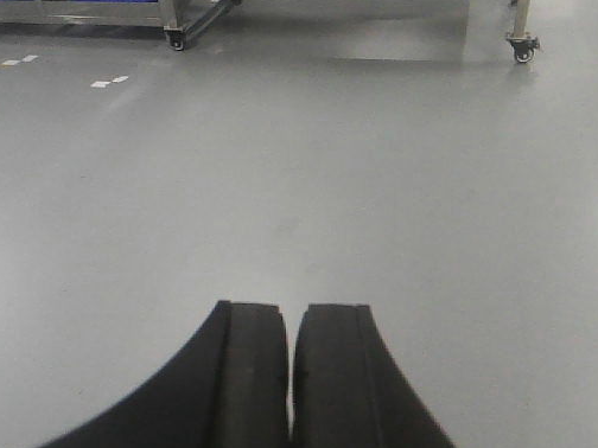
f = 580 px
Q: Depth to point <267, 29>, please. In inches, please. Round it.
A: About 105 in.
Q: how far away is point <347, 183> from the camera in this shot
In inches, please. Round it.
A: Looks like 67 in.
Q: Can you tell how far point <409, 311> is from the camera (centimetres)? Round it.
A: Maybe 131 cm.
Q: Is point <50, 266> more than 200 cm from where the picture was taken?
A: nope
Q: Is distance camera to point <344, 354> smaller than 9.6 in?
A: yep
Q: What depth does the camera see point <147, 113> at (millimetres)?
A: Depth: 2112 mm.
